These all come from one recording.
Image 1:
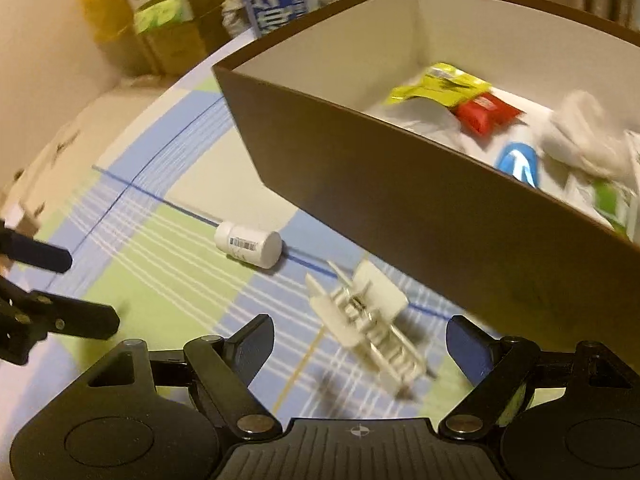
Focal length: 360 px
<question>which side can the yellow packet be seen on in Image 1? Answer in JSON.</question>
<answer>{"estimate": "right"}</answer>
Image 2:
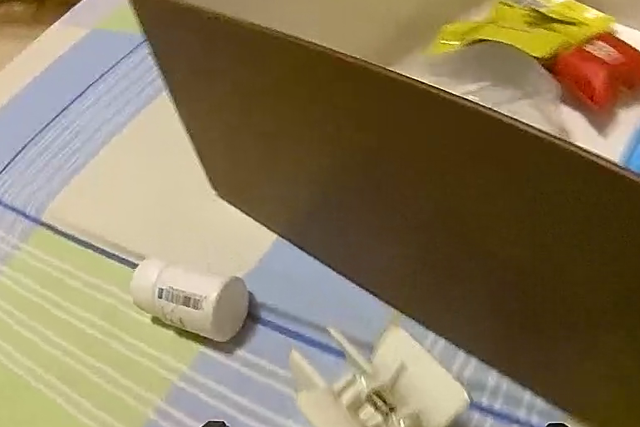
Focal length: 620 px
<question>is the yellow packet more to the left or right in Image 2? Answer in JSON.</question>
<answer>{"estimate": "right"}</answer>
